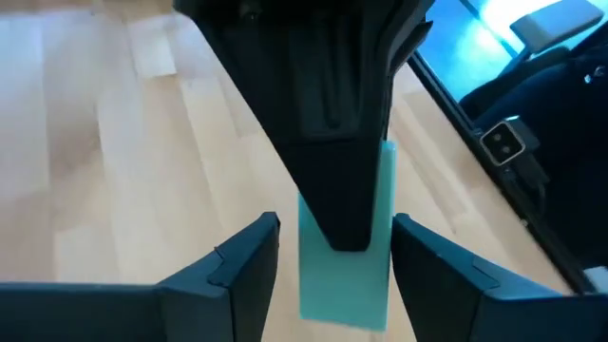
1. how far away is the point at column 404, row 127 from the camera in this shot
The point at column 404, row 127 appears at a camera distance of 41.4 cm.
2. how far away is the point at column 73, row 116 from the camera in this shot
The point at column 73, row 116 appears at a camera distance of 33.2 cm.
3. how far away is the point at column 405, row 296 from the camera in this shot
The point at column 405, row 296 appears at a camera distance of 9.0 cm.
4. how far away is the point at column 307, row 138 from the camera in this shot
The point at column 307, row 138 appears at a camera distance of 8.2 cm.
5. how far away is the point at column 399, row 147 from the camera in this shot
The point at column 399, row 147 appears at a camera distance of 39.5 cm.
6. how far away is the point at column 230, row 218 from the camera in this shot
The point at column 230, row 218 appears at a camera distance of 30.8 cm.
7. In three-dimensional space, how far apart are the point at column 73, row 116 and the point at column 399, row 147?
The segment joining the point at column 73, row 116 and the point at column 399, row 147 has a length of 38.0 cm.
